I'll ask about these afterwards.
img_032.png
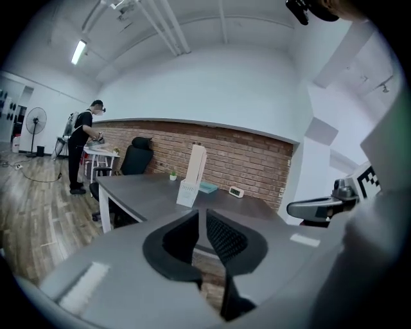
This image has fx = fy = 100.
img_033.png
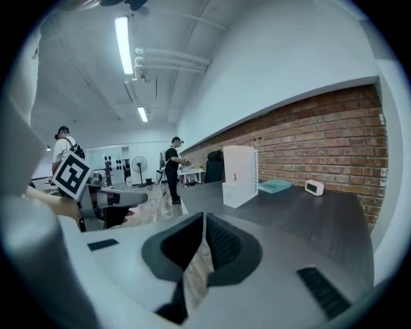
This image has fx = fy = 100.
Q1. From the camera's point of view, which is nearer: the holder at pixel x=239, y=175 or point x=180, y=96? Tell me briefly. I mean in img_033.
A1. The holder at pixel x=239, y=175 is closest.

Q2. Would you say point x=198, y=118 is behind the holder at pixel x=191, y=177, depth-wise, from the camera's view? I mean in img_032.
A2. yes

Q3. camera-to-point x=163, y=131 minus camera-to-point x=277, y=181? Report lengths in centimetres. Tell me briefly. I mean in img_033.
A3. Around 393.8 centimetres, I think.

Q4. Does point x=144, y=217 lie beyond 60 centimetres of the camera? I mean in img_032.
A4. no

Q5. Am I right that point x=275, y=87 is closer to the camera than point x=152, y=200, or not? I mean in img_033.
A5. yes

